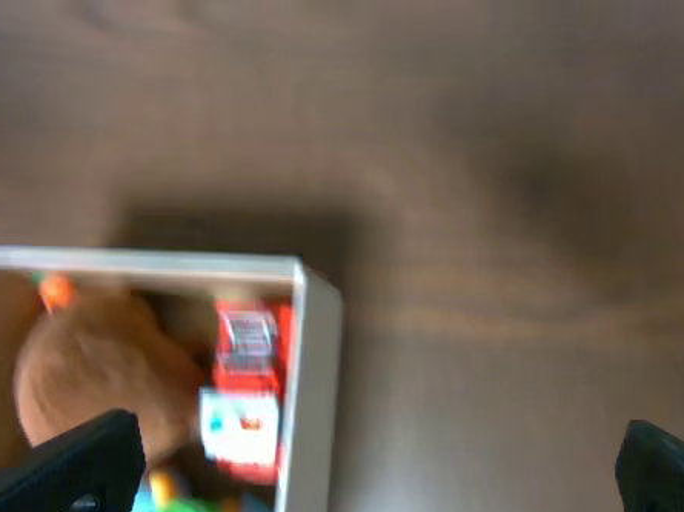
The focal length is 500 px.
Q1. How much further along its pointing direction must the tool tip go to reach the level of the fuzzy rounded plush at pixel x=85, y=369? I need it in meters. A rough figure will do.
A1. about 0.13 m

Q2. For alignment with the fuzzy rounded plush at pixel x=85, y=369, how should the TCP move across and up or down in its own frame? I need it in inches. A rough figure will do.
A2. left by 6 in, then down by 3 in

